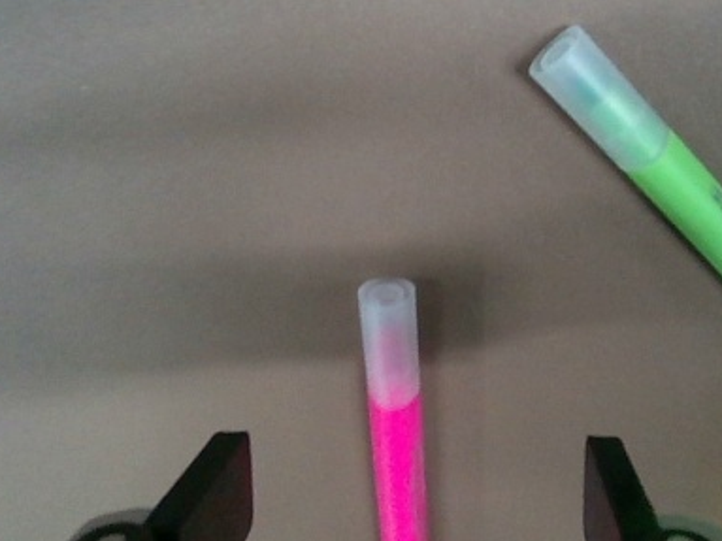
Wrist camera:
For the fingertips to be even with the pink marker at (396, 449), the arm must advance 6 cm.
